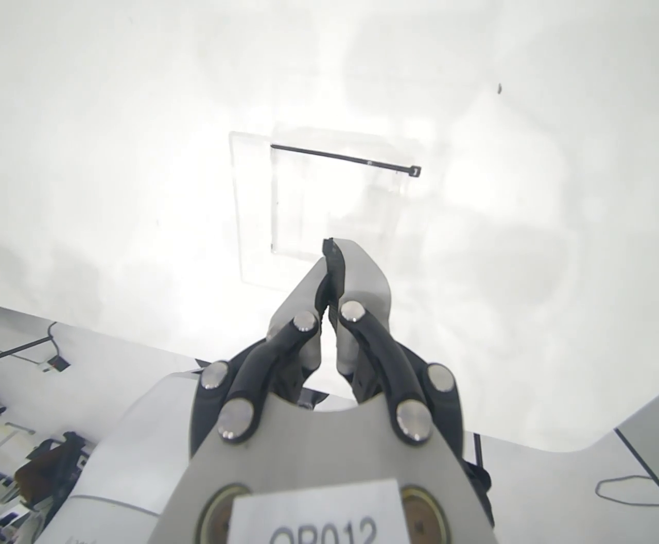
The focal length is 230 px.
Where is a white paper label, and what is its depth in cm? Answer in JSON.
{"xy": [364, 512], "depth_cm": 4.3}
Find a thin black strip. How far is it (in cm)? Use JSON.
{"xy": [415, 170], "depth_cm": 14.1}
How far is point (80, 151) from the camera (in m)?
0.184
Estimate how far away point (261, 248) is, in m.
0.193
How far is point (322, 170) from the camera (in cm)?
15.3
